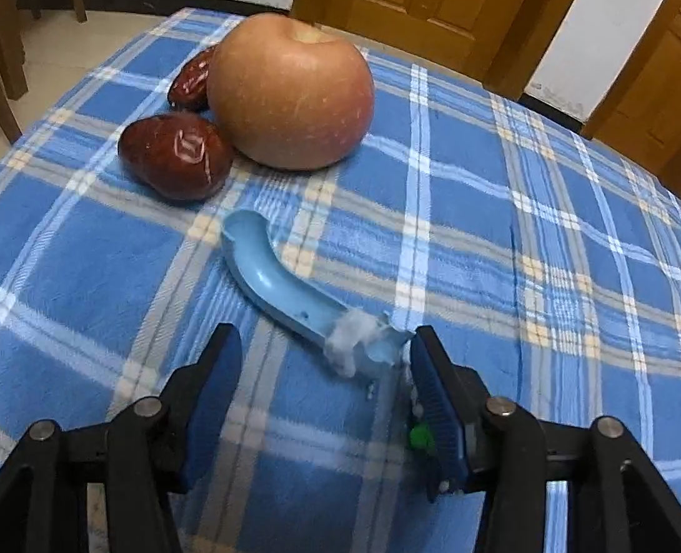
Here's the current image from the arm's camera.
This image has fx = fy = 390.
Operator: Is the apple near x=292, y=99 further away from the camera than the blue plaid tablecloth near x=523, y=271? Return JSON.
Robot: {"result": false}
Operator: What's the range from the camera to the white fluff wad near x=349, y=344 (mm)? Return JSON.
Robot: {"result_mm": 121}
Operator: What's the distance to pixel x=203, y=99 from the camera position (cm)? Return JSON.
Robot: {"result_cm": 17.0}
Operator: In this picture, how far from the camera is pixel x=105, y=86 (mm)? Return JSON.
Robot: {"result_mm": 175}
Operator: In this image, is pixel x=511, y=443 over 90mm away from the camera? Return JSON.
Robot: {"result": false}
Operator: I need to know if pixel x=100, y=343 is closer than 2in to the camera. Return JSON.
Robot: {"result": false}
